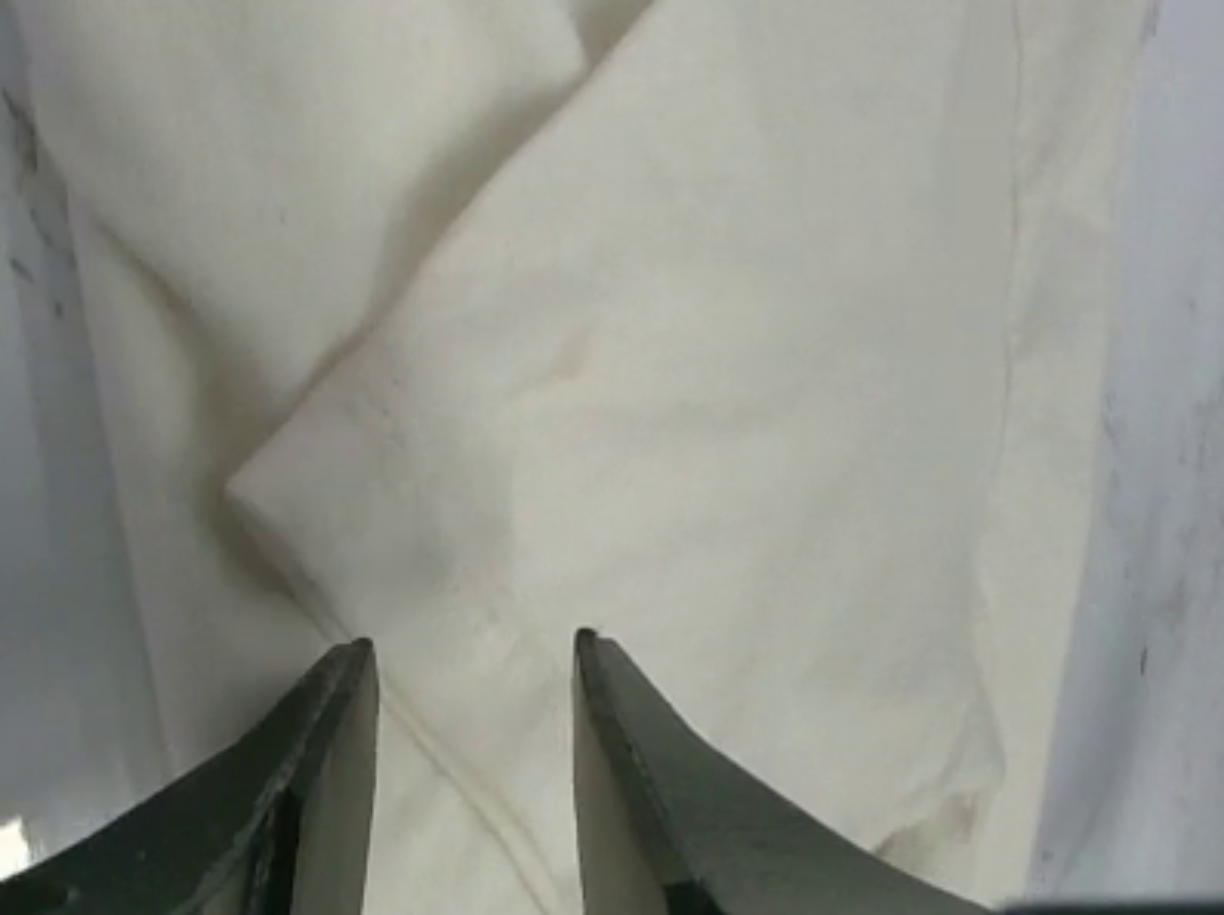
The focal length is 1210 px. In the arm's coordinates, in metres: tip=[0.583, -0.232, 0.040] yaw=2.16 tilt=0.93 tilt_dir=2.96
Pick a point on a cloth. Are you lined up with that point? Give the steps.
Cloth: at (581, 158)
Where the gripper would land, going straight down: (401, 635)
Error right in the image ~ 0.031 m
Error up in the image ~ 0.060 m
Image right, in the arm's axes = (cos(yaw), sin(yaw)) = (cos(2.16), sin(2.16)) = (-0.556, 0.831)
Image up, in the arm's axes = (-sin(yaw), cos(yaw)) = (-0.831, -0.556)
Move = error right * image right + error up * image up = 0.031 * (-0.556, 0.831) + 0.060 * (-0.831, -0.556) = (-0.067, -0.008) m
Target = tip + move = (0.583, -0.232) + (-0.067, -0.008) = (0.516, -0.240) m
Length of the move = sqrt((-0.067)**2 + (-0.008)**2) = 0.067 m
Lined up (within 0.02 m)? 0.067 >= 0.02, so no
